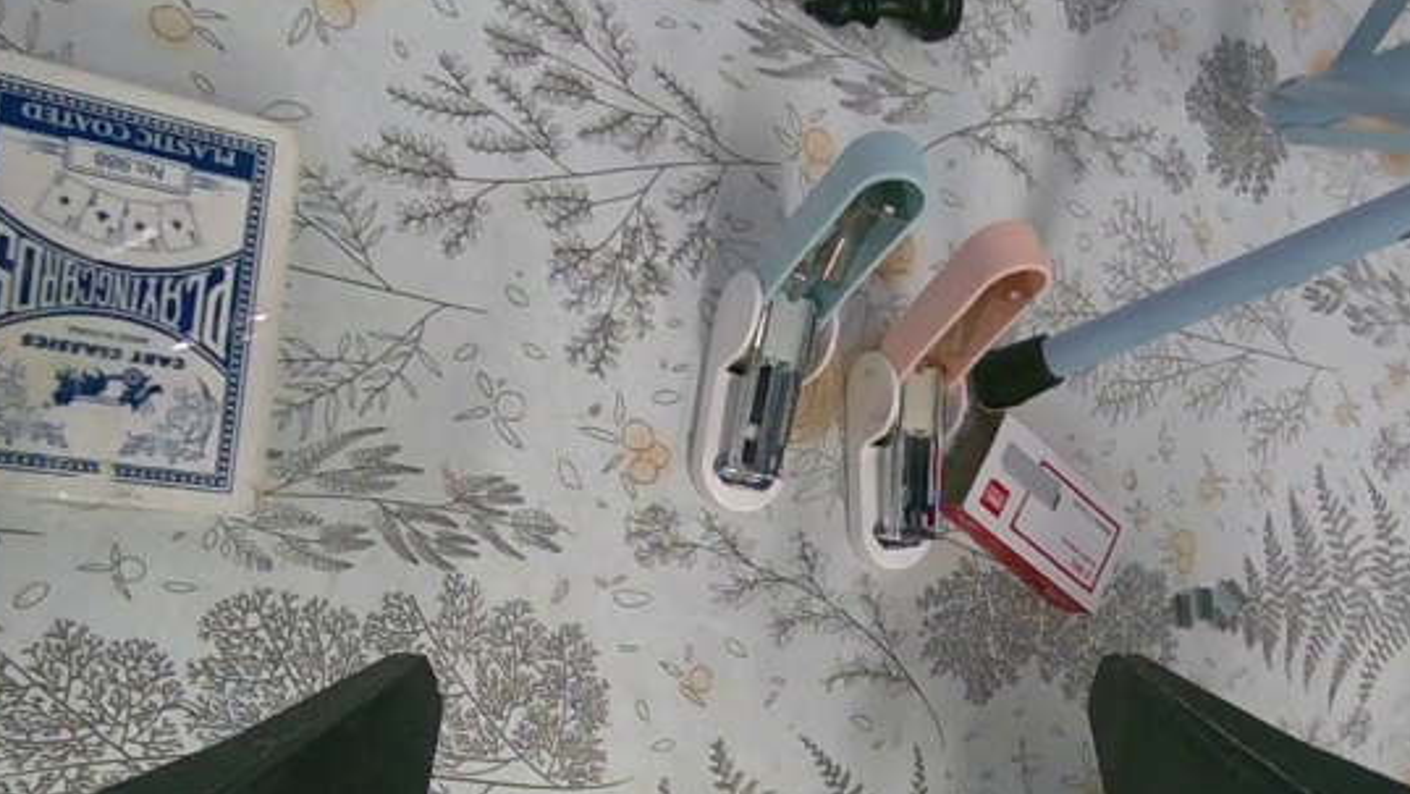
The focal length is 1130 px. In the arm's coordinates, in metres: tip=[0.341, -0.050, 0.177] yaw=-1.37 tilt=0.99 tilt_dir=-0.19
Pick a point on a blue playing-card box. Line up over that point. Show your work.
Blue playing-card box: at (106, 273)
Spot straight below the gripper: (461, 598)
Error right in the image ≈ -0.080 m
Error up in the image ≈ 0.072 m
Image right, in the arm's axes = (cos(yaw), sin(yaw)) = (cos(-1.37), sin(-1.37)) = (0.199, -0.980)
Image up, in the arm's axes = (-sin(yaw), cos(yaw)) = (0.980, 0.199)
Move = error right · image right + error up · image up = -0.080 · (0.199, -0.980) + 0.072 · (0.980, 0.199) = (0.055, 0.093) m
Goal = tip + move = (0.341, -0.050) + (0.055, 0.093) = (0.396, 0.043) m
Distance to move = √(0.055² + 0.093²) = 0.108 m
Lined up before moving (within 0.02 m)? 0.108 ≥ 0.02, so no
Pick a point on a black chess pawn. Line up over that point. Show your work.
Black chess pawn: at (923, 1)
Spot straight below the gripper: (461, 598)
Error right in the image ≈ 0.130 m
Error up in the image ≈ 0.180 m
Image right, in the arm's axes = (cos(yaw), sin(yaw)) = (cos(-1.37), sin(-1.37)) = (0.199, -0.980)
Image up, in the arm's axes = (-sin(yaw), cos(yaw)) = (0.980, 0.199)
Move = error right · image right + error up · image up = 0.130 · (0.199, -0.980) + 0.180 · (0.980, 0.199) = (0.202, -0.092) m
Goal = tip + move = (0.341, -0.050) + (0.202, -0.092) = (0.543, -0.142) m
Distance to move = √(0.202² + (-0.092)²) = 0.222 m
Lined up before moving (within 0.02 m)? 0.222 ≥ 0.02, so no
